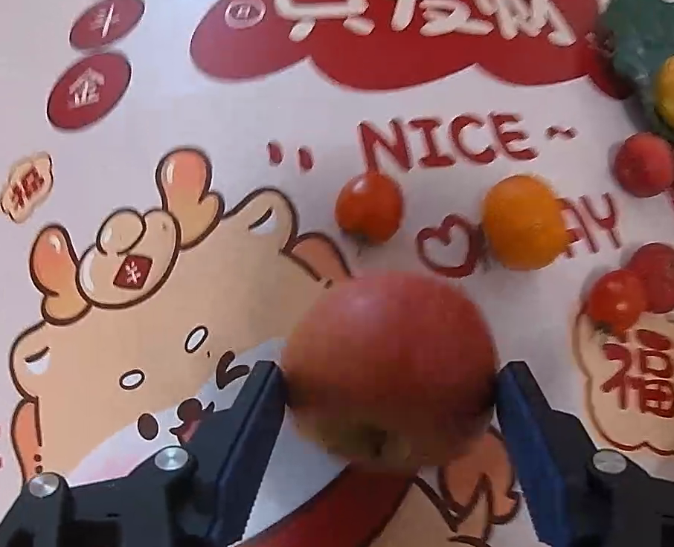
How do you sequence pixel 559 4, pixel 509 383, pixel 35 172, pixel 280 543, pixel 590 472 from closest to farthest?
pixel 590 472, pixel 509 383, pixel 280 543, pixel 35 172, pixel 559 4

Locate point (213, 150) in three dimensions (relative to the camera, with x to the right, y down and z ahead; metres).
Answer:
(-0.059, -0.057, 0.205)

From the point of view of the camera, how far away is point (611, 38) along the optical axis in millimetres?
226

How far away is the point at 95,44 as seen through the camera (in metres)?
0.234

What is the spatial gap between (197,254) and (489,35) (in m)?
0.220

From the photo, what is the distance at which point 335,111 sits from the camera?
0.713 ft

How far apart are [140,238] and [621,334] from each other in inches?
8.70

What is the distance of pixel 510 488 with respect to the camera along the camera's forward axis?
0.510 feet

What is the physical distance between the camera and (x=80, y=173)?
0.650 ft

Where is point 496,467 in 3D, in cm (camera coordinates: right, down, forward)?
(6.0, 7.6, 15.8)

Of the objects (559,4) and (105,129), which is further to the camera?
(559,4)

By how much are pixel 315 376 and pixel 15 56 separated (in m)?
0.304

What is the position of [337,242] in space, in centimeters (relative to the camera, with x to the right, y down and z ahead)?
(0.0, -1.3, 19.1)

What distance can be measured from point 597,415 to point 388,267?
0.367ft

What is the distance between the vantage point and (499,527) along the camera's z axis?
150 millimetres

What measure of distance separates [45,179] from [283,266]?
5.38 inches

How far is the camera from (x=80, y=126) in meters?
0.209

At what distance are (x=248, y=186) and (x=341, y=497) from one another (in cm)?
13.5

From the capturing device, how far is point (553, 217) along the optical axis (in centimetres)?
16.4

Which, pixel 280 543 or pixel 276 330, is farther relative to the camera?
pixel 276 330

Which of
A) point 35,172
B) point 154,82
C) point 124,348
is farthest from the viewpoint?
point 154,82

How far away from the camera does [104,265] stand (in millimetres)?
182

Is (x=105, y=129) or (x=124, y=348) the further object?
(x=105, y=129)
